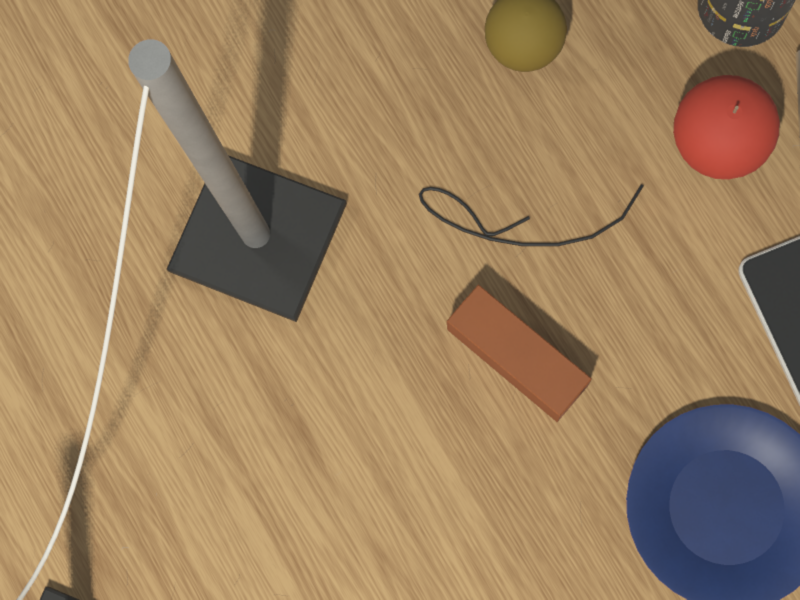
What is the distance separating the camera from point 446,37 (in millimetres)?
1215

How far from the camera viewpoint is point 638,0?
121.3 centimetres

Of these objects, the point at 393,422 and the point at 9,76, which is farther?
the point at 9,76

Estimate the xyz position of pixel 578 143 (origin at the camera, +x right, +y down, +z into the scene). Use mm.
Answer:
(146, -128, 1191)

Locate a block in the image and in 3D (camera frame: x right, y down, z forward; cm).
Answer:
[518, 353], at (9.1, 4.1, 111.7)

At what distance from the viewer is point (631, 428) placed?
114.2 centimetres

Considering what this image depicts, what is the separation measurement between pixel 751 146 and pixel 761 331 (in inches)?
5.86

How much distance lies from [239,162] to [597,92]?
0.300 metres

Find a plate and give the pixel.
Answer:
[719, 505]

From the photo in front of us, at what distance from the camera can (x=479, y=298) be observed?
1.127m

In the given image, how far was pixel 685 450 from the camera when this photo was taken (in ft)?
3.699

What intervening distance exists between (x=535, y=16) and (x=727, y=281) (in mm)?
261

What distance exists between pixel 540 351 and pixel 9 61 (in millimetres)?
515

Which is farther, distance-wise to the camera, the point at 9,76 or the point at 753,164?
the point at 9,76

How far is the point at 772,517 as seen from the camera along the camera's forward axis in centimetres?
111.8

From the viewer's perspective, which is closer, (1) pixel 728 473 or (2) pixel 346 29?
(1) pixel 728 473

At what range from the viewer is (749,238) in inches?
45.96

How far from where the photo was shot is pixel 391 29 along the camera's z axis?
1.219 meters

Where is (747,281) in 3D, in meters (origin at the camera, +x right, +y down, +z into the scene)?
(0.276, -0.015, 1.152)
